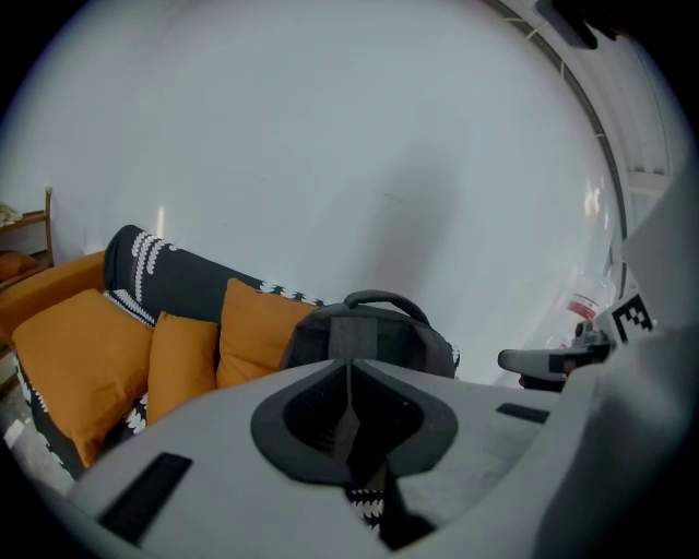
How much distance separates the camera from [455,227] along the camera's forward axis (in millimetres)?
461

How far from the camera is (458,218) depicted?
45.3cm

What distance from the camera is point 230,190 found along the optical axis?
15.68 inches

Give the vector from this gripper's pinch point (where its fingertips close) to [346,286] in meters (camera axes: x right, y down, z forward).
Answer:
(-0.016, -0.030, 0.395)

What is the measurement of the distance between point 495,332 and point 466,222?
0.534 metres

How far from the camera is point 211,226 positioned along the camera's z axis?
42.7cm

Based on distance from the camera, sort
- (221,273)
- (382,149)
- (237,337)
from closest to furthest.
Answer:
(237,337) < (382,149) < (221,273)

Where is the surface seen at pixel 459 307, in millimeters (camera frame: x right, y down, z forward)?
(407, 105, 542)

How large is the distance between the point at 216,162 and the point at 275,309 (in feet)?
1.617

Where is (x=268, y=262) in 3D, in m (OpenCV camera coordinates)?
(-0.248, -0.051, 0.473)

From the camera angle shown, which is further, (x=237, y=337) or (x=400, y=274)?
(x=400, y=274)

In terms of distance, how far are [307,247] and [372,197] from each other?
0.235m

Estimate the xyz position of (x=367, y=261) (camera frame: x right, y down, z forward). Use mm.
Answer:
(54, -53, 485)

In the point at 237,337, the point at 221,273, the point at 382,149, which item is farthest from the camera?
the point at 221,273

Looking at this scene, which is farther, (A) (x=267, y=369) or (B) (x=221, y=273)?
(B) (x=221, y=273)

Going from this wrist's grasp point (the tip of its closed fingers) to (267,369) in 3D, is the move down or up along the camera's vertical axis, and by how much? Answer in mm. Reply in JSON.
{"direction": "down", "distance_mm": 166}

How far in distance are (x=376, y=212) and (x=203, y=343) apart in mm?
608

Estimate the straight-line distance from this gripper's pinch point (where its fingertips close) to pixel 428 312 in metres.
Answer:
0.512

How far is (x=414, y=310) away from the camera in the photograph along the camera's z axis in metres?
0.254

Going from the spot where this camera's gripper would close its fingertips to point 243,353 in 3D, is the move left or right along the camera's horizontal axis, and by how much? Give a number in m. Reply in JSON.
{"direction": "left", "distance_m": 0.267}

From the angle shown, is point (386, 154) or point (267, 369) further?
point (386, 154)

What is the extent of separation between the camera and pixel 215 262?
0.463 m

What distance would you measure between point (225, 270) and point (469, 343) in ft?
3.198

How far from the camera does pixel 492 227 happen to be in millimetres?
461

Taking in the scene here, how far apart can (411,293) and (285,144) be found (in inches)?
23.17

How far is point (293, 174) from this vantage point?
0.400 metres

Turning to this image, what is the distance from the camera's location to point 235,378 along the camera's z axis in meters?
0.328
